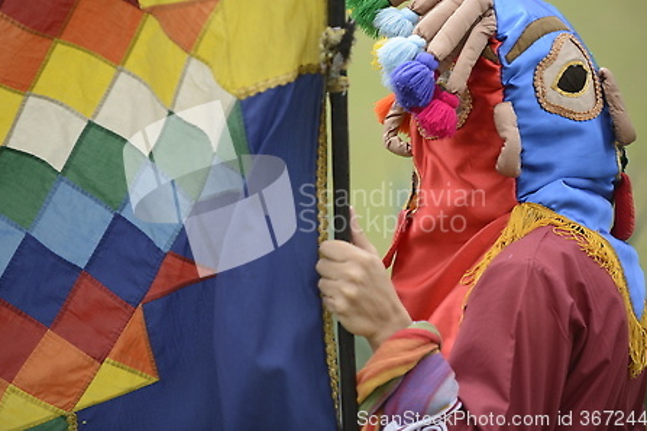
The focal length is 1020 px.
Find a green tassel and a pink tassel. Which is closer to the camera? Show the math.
Green tassel: at (366, 0), depth ≈ 114.6 cm
Pink tassel: at (440, 114), depth ≈ 103.7 cm
Compare the depths: 103.7 < 114.6
Closer to the camera: pink tassel
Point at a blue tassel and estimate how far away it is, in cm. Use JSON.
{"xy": [414, 81], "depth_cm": 100.9}
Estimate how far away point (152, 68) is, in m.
0.896
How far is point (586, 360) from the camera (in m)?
1.011
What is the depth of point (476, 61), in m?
1.079
